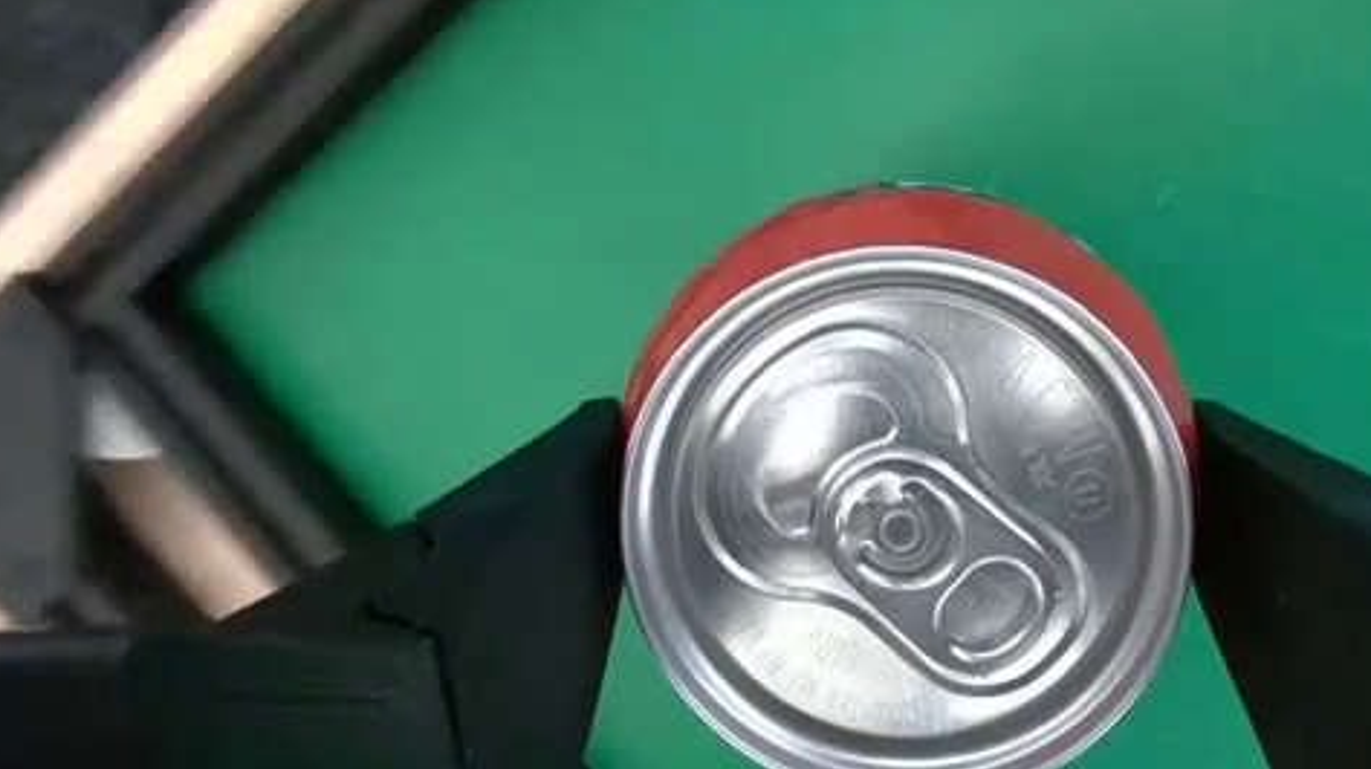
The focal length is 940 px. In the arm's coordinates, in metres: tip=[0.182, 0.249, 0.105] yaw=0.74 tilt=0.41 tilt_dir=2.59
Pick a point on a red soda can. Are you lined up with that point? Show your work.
Red soda can: pixel (898, 536)
Where the gripper would land: (906, 445)
Gap right in the picture: about -0.001 m
Gap up in the picture: about -0.006 m
Picture right, in the arm's axes = (cos(yaw), sin(yaw)) = (cos(0.74), sin(0.74)) = (0.738, 0.674)
Picture up, in the arm's axes = (-sin(yaw), cos(yaw)) = (-0.674, 0.738)
Move = gap right * picture right + gap up * picture up = -0.001 * (0.738, 0.674) + (-0.006) * (-0.674, 0.738) = (0.003, -0.005) m
Goal = tip + move = (0.182, 0.249) + (0.003, -0.005) = (0.185, 0.244) m
Length of the move = sqrt(0.003^2 + (-0.005)^2) = 0.006 m
Lined up (within 0.02 m)? 0.006 < 0.02, so yes
